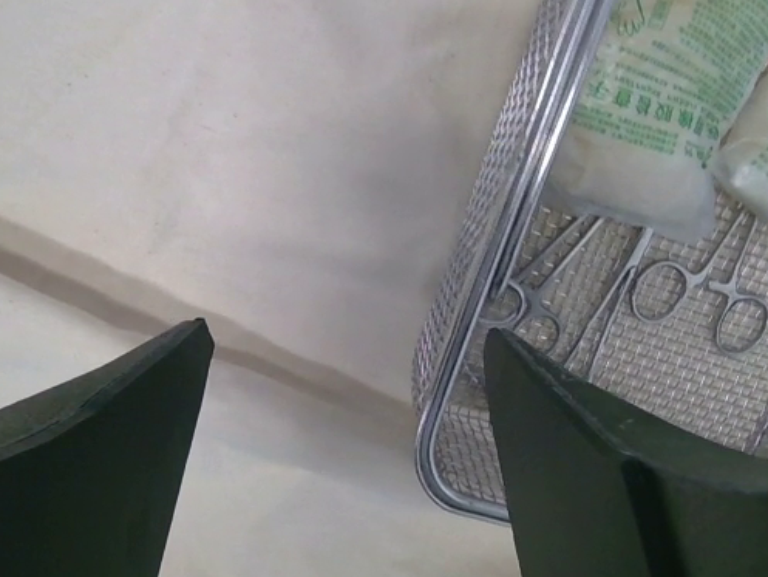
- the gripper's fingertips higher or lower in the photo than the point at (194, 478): higher
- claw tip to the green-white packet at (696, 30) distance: 175 millimetres
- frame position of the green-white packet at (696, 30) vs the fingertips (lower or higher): higher
